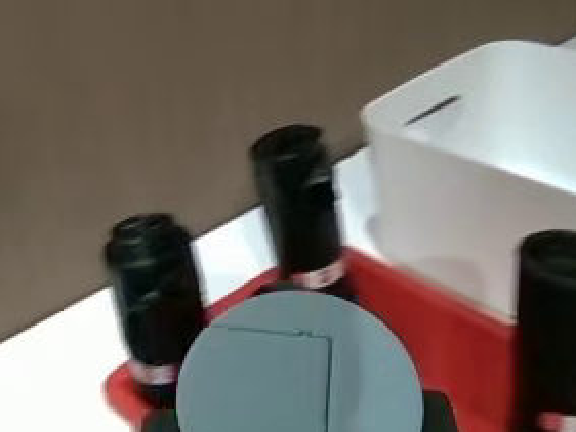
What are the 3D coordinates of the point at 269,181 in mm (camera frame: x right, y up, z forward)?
(-10, 18, 413)

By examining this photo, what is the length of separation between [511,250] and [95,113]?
11.28 inches

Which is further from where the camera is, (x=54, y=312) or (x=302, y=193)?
(x=54, y=312)

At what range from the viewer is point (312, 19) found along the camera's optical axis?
652mm

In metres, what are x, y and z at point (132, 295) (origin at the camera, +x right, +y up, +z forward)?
(-0.069, -0.035, 0.356)

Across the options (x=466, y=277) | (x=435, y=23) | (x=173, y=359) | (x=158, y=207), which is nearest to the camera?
(x=173, y=359)

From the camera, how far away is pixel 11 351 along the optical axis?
21.46 inches

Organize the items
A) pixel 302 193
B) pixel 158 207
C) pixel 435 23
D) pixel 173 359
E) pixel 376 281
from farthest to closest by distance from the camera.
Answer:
pixel 435 23, pixel 158 207, pixel 376 281, pixel 302 193, pixel 173 359

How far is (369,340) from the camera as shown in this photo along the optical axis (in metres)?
0.17

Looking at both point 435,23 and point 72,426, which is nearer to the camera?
point 72,426

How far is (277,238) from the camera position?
430mm

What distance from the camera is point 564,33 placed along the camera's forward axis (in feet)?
3.05

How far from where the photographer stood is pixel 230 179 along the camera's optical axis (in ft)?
2.15

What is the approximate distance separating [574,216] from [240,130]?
0.28m

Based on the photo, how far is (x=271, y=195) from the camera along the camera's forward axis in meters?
0.42

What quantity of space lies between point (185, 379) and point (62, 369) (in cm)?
38.5

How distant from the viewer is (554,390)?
1.114 ft

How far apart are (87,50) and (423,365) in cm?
29.0

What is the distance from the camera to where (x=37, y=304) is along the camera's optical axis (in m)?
0.57

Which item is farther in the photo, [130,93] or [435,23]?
[435,23]

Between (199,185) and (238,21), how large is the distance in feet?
0.43

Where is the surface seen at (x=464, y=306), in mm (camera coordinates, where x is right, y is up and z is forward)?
(97, -49, 451)

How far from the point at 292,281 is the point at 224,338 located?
0.27m
